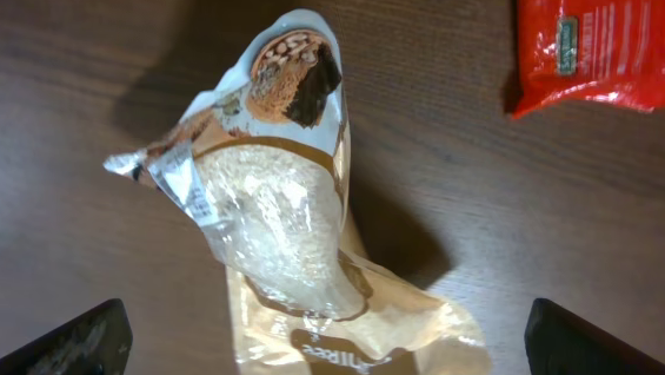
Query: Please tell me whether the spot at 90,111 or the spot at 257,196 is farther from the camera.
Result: the spot at 90,111
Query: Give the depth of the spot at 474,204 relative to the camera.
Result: 221 millimetres
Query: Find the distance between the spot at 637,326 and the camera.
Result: 242 millimetres
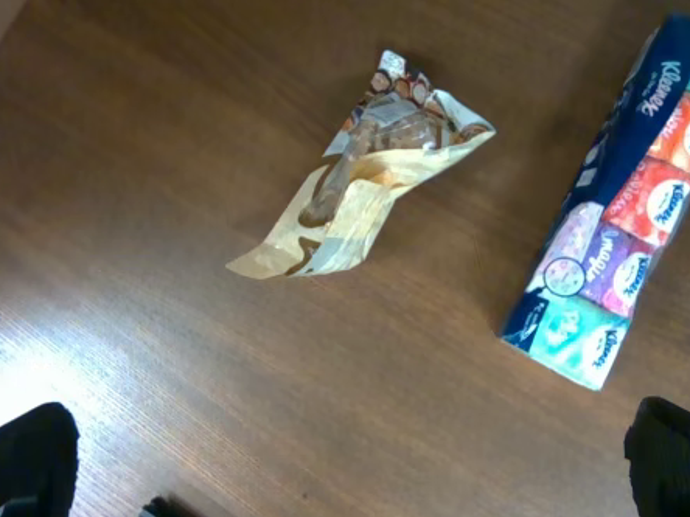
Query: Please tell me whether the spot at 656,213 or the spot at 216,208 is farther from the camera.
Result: the spot at 216,208
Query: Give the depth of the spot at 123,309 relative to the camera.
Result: 444 millimetres
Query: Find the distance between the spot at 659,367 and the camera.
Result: 370 millimetres
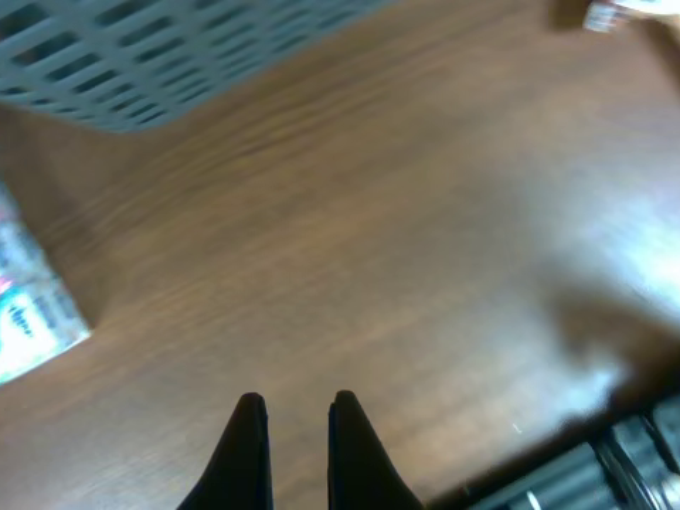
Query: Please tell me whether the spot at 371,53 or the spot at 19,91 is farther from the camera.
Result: the spot at 371,53
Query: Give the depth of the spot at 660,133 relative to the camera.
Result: 389 millimetres
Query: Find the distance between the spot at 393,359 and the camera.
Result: 377 millimetres
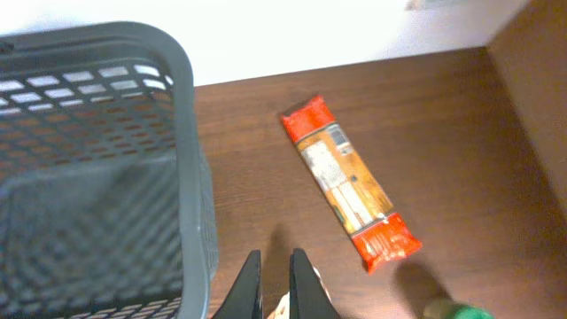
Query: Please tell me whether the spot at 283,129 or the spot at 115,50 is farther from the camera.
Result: the spot at 283,129
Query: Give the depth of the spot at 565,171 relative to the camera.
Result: 481 millimetres
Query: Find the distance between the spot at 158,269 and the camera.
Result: 436 millimetres
